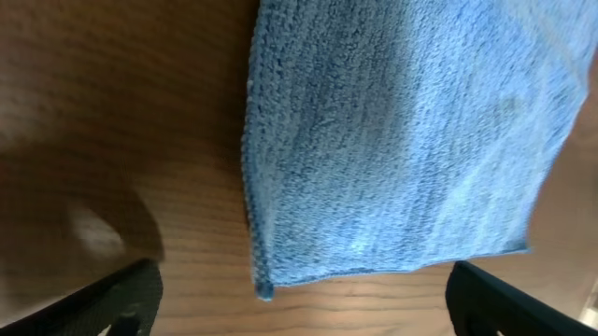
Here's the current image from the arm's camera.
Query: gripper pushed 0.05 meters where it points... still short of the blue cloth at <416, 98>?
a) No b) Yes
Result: b
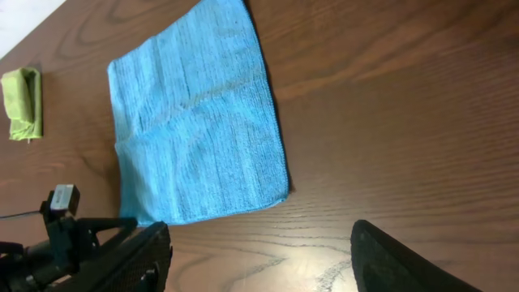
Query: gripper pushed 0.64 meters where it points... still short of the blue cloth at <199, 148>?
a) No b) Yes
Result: a
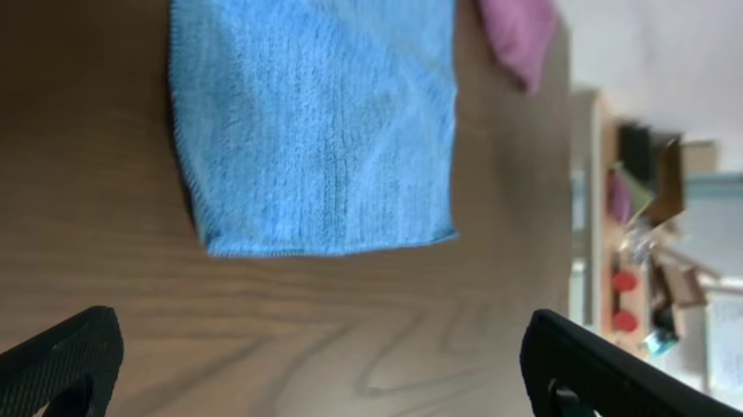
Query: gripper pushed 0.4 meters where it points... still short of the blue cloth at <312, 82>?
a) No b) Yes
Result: a
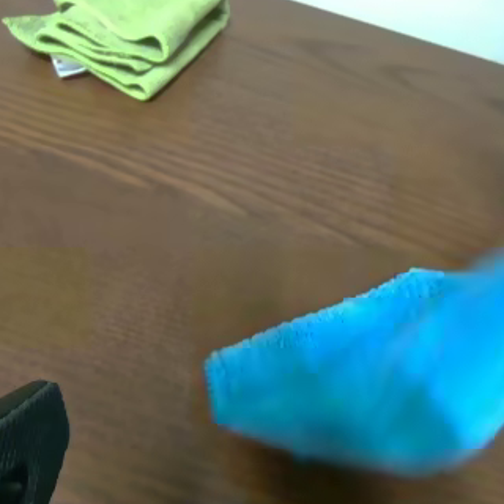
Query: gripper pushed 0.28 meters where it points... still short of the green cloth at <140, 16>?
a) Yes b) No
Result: a
